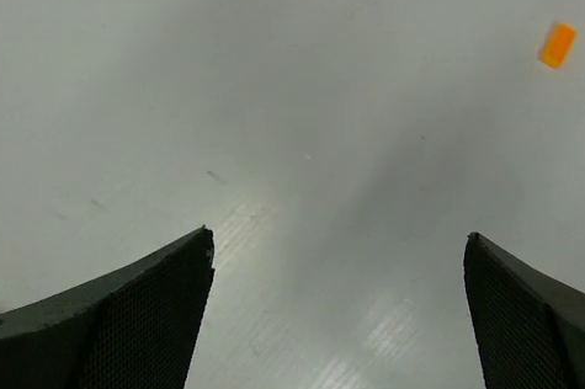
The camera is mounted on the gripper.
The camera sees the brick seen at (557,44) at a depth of 15.2 in.
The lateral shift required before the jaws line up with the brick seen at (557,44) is 6.5 in right.
